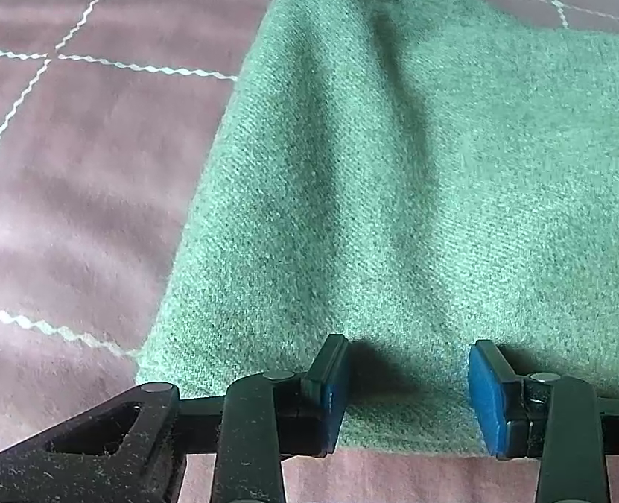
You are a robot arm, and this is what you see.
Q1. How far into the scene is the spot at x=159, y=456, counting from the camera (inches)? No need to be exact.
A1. It's about 3 in away.

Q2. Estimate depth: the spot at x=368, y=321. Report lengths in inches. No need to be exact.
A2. It's 7 in away.

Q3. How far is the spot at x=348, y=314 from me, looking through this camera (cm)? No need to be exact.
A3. The depth is 18 cm.

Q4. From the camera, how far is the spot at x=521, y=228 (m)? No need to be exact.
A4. 0.19 m from the camera.

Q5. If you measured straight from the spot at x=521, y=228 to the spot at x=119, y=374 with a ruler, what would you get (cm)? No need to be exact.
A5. The distance is about 15 cm.

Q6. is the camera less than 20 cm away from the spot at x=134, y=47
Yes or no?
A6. No.

